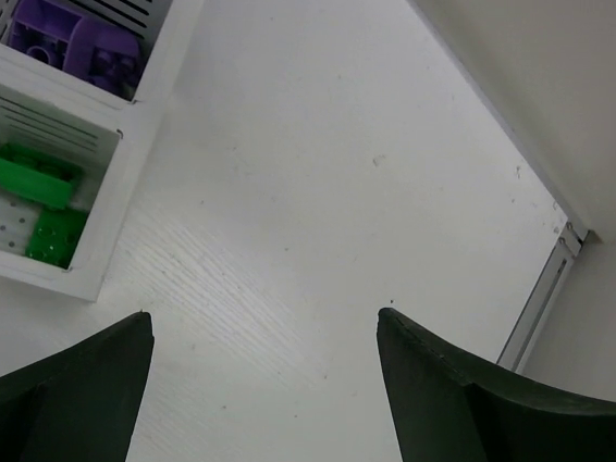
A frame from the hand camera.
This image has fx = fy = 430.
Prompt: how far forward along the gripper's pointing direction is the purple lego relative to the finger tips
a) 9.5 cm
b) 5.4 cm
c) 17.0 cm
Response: c

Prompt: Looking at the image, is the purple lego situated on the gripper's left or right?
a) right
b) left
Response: b

